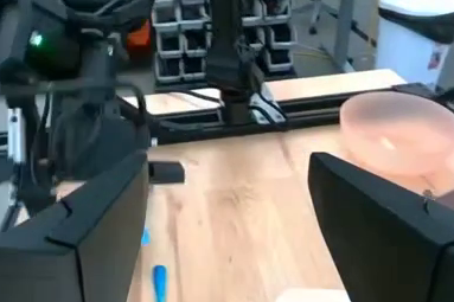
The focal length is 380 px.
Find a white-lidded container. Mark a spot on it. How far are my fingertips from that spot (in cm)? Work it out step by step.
Where the fingertips would meet: at (227, 167), depth: about 10.9 cm
White-lidded container: at (421, 12), depth: about 190.9 cm
Forward = object depth - fingertip depth = 190.9 - 10.9 = 180.0 cm
Right of the fingertips: about 115.2 cm
Down from the fingertips: about -46.9 cm
Straight-line distance = sqrt(forward^2 + right^2 + down^2) = sqrt(180.0^2 + 115.2^2 + (-46.9)^2) = 218.8 cm
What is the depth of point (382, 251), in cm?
7.2
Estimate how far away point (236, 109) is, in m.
0.681
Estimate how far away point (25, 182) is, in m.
0.299
